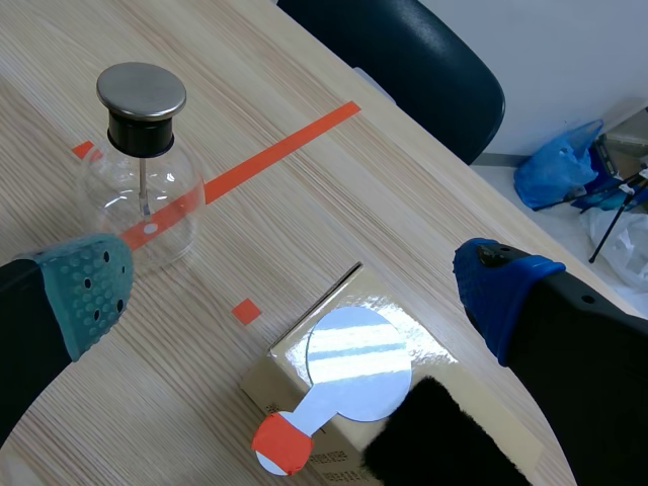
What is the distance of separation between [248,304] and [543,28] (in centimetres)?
130.6

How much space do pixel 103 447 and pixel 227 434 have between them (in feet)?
0.267

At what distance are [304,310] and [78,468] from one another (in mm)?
196

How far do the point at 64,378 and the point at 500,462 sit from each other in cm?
29.4

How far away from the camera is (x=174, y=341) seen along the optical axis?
31.2cm

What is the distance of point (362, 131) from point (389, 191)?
0.330ft

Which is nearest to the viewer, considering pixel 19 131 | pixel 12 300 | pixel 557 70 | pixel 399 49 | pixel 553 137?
pixel 12 300

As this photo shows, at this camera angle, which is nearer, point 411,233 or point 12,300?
point 12,300

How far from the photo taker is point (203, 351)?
1.036 feet

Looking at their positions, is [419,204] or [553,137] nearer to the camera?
[419,204]

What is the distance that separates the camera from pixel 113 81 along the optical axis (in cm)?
22.9

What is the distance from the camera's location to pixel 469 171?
0.557m

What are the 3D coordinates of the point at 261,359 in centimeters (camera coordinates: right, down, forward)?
(-4.1, 7.2, 24.0)

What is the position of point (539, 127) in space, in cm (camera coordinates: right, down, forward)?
(84.9, -46.1, 159.4)

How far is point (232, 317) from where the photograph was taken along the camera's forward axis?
0.338 metres

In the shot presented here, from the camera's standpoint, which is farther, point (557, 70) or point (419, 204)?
point (557, 70)

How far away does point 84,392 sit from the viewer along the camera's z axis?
0.275 metres

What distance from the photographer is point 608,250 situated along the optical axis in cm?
166.2

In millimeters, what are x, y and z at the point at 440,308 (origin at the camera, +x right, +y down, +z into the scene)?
(116, 71, 416)

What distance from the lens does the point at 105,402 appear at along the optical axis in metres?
0.276

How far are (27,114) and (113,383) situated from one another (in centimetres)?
27.3

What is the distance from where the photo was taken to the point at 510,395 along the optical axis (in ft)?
1.277

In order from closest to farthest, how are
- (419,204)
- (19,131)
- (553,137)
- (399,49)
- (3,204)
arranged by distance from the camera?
(3,204) < (19,131) < (419,204) < (399,49) < (553,137)
